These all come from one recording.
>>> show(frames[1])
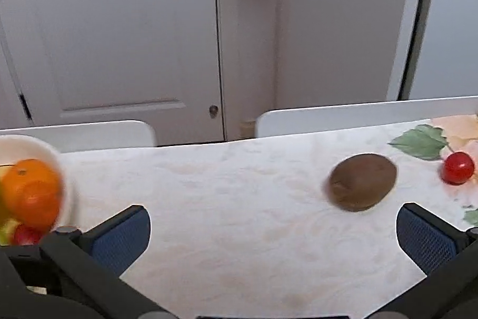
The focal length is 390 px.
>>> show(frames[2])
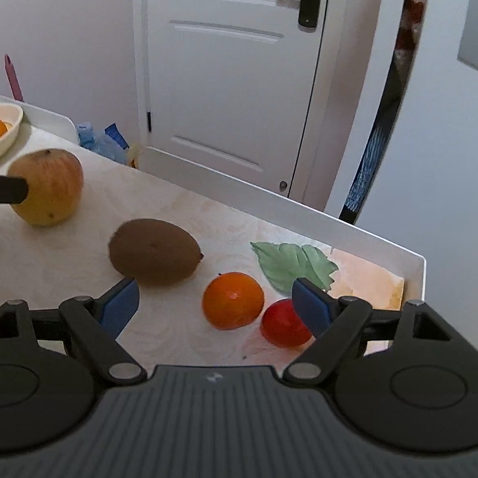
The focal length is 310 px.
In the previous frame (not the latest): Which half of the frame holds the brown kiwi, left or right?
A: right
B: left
A
